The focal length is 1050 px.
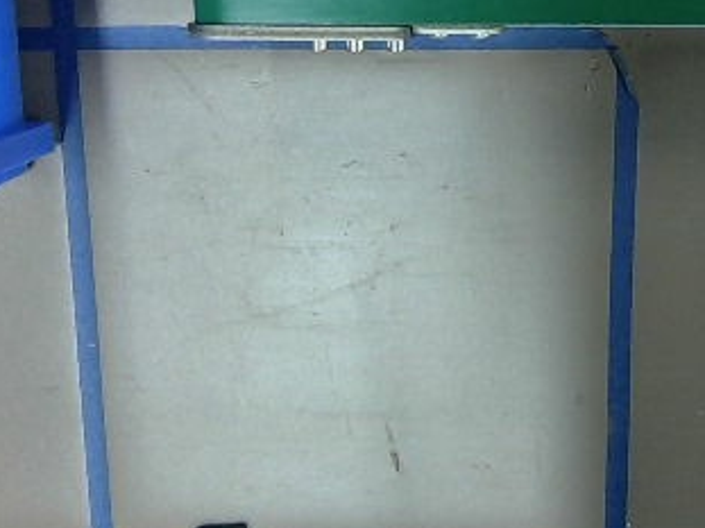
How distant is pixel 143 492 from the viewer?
51.9cm

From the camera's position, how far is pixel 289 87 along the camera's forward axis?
45.4 cm

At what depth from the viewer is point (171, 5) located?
451 mm

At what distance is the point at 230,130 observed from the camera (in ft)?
1.518

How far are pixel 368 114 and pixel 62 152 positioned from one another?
0.442 ft

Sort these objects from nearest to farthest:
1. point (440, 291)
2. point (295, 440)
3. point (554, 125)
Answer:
point (554, 125), point (440, 291), point (295, 440)

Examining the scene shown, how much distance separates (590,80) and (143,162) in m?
0.197

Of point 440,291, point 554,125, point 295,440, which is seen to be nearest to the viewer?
point 554,125

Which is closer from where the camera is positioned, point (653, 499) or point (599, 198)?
point (599, 198)

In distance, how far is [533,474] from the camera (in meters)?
0.488

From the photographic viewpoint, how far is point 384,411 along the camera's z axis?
49.0 centimetres

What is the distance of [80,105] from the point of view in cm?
47.0

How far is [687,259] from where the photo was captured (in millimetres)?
449

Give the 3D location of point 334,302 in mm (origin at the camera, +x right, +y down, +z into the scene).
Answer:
(-8, 17, 478)

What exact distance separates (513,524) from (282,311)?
14.6cm

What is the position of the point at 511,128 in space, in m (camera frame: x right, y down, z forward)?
(0.067, -0.058, 0.444)

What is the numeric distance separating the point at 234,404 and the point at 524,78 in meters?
0.199

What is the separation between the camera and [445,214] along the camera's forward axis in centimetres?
45.9

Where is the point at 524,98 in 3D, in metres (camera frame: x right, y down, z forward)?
(0.073, -0.070, 0.439)

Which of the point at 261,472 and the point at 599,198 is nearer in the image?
the point at 599,198

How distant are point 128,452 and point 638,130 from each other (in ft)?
0.906

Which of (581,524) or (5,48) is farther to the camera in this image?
(581,524)

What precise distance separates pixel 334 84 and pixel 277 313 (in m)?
0.107
